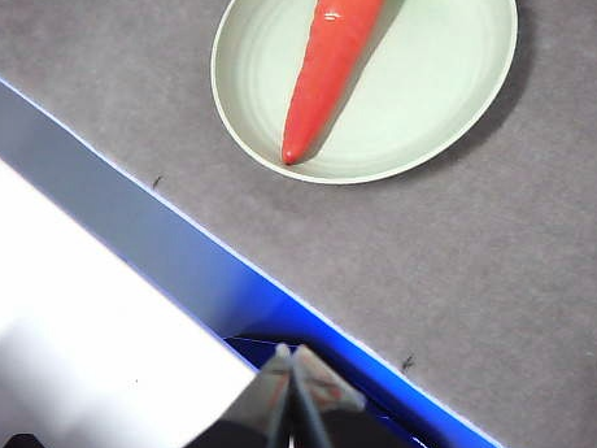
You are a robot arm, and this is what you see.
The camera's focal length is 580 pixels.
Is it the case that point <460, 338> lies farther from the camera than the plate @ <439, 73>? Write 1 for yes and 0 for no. 0
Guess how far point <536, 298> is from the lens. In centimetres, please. approx. 33 centimetres
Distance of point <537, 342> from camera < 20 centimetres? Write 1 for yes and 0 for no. 0
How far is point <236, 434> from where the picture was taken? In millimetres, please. approx. 90 millimetres
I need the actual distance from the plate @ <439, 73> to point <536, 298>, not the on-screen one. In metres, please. approx. 0.16 metres
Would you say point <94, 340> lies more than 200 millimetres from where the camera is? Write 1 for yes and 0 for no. 1
